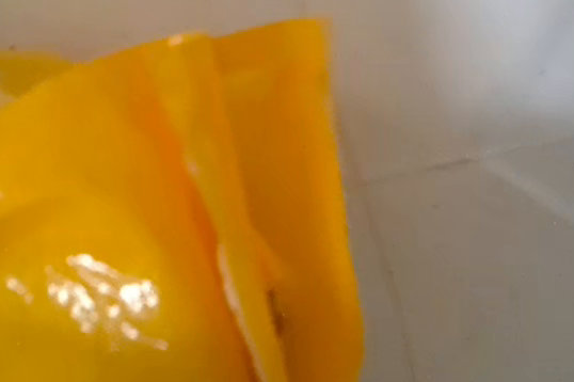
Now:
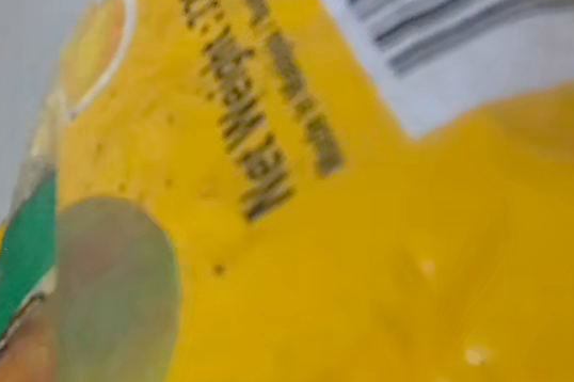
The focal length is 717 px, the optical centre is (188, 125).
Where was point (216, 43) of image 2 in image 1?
moved
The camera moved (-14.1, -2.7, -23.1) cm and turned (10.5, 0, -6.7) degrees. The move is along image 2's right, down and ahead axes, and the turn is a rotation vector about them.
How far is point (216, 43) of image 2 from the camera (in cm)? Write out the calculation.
Match in image 1: it moved, so can't triangulate
Depth by eye ≈ 7.0 cm
